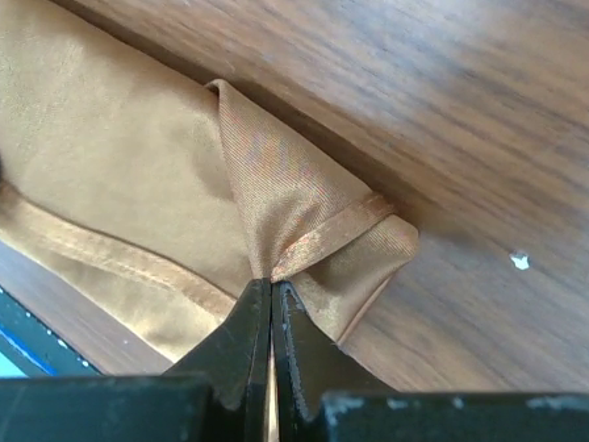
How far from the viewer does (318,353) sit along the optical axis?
89mm

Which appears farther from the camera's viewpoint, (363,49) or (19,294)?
(19,294)

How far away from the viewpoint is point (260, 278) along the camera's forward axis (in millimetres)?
144

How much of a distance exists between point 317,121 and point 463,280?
2.65 inches

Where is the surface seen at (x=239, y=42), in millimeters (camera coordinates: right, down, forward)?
(-17, -55, 159)

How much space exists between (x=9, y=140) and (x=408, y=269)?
0.502 feet

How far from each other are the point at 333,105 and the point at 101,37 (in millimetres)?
87

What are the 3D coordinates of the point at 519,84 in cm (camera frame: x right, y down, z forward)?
(5.4, -3.2, 12.5)

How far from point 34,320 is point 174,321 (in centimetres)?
23.9

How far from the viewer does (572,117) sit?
123 mm

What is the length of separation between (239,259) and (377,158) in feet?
0.185

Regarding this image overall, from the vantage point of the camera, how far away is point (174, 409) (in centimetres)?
3.3

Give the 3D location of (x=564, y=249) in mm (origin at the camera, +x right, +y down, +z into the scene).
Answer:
(73, 8, 141)

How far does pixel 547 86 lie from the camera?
0.122 meters

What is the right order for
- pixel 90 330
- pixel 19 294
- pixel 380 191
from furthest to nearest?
pixel 19 294, pixel 90 330, pixel 380 191

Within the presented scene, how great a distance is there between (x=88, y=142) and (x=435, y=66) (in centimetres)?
11.9

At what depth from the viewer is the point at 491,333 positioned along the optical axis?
0.169 m

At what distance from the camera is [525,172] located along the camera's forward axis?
0.135 meters

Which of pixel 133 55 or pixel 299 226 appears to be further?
pixel 133 55

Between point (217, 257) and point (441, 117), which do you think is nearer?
point (441, 117)

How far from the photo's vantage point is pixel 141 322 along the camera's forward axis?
0.219 meters

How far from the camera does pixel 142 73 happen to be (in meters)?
0.170

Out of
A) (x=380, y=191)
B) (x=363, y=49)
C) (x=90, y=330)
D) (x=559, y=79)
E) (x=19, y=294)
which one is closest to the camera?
(x=559, y=79)
